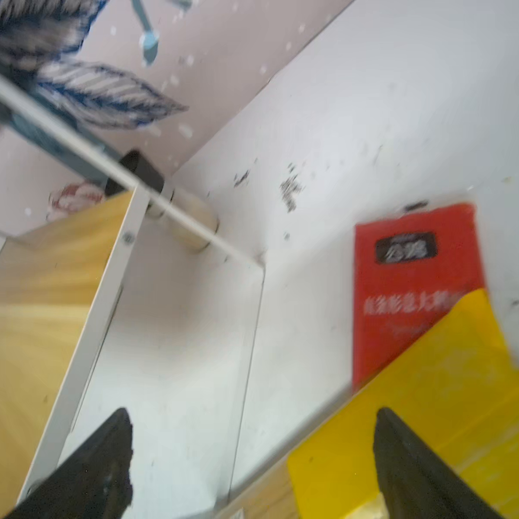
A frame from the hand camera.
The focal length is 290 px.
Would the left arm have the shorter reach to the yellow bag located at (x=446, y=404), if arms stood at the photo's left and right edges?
no

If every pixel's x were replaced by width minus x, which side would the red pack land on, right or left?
left

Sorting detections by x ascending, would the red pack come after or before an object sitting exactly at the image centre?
after

